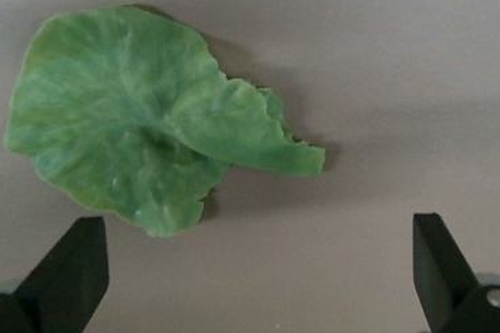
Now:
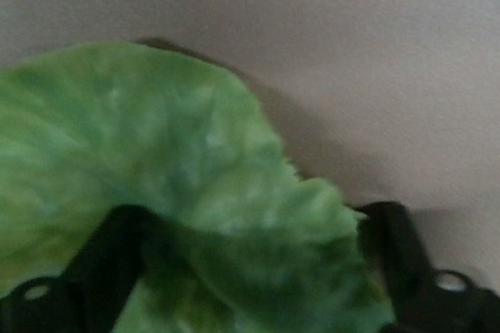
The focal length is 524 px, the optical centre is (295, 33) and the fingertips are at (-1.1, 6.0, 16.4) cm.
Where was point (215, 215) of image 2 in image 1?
[184, 108]
